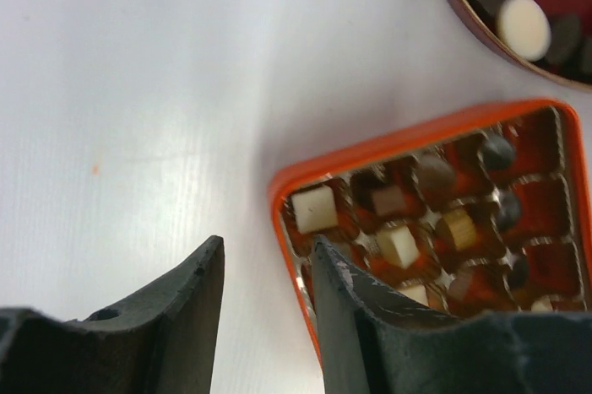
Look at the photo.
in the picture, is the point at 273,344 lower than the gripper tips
Yes.
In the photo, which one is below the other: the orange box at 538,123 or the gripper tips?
In the photo, the gripper tips are below the orange box at 538,123.
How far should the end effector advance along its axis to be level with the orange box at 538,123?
Around 8.9 cm to go.
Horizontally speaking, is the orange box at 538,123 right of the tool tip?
yes
